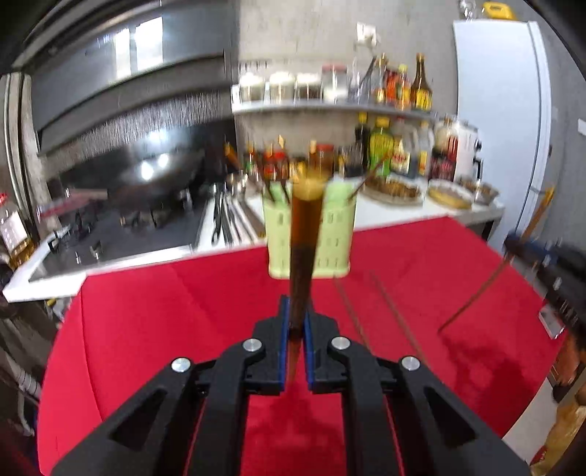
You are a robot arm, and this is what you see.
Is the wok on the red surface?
No, the wok is on the stove at the left.
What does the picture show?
A black gripper holds a wooden stick-like object over a red surface in a kitchen, with a pale green holder, a stove with a wok, and many bottles and jars behind it.
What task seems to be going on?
Handling wooden utensils near a holder.
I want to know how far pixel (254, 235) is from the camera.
19.8 in.
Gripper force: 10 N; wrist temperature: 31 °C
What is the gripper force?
10 N.
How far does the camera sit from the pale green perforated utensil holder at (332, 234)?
Its depth is about 13.3 in.
